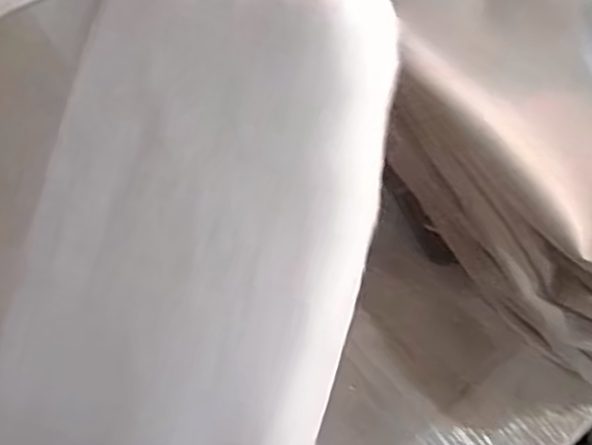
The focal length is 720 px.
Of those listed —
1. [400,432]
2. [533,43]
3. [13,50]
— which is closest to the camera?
[400,432]

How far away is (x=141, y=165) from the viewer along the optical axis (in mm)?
444

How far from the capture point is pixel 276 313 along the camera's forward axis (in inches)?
16.92

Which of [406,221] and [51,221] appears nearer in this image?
[51,221]

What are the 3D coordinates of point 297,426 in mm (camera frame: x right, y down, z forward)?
(1, 125, 436)

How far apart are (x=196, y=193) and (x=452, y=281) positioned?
0.445 m

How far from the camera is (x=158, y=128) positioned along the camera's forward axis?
0.446 metres

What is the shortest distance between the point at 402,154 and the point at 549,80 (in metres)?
0.183

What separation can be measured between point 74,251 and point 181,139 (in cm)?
9.6

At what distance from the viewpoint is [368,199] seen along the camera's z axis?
460 mm

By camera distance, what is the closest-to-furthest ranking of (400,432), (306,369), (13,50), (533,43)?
(306,369) < (400,432) < (533,43) < (13,50)

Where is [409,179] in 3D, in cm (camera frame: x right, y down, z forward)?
(13.2, -5.0, 84.4)

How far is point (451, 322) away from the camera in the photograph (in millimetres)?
771

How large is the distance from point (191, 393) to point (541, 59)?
1.980 ft

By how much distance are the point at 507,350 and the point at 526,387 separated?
0.041m

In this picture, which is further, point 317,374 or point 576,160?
point 576,160

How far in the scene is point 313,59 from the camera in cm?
44.3

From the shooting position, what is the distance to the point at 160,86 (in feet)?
1.484

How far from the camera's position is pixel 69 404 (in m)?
0.426

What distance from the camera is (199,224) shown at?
0.433 meters

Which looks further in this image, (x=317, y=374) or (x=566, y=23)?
(x=566, y=23)

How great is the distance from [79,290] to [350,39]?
0.227m

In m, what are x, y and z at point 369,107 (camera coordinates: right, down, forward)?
(0.046, -0.071, 0.453)
